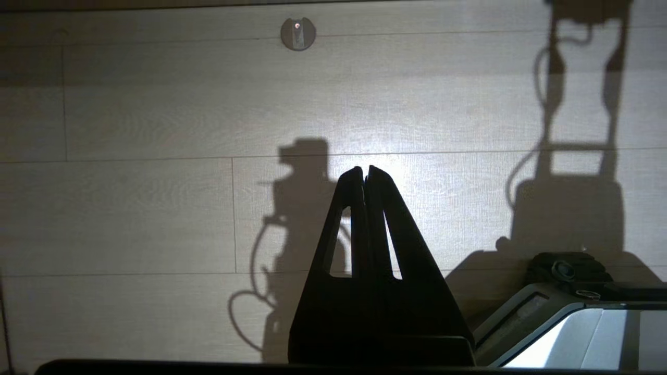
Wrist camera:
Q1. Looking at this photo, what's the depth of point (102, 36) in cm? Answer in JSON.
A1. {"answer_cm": 57.4}

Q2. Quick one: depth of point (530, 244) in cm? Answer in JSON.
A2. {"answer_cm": 56.9}

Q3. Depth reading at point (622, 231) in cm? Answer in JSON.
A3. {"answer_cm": 56.5}

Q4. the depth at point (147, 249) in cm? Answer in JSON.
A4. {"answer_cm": 58.9}

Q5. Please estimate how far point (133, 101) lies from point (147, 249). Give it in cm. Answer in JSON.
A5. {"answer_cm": 25.5}

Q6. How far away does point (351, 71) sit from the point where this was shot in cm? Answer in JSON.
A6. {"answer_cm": 56.6}

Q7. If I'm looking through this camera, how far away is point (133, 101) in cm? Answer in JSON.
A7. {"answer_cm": 57.7}

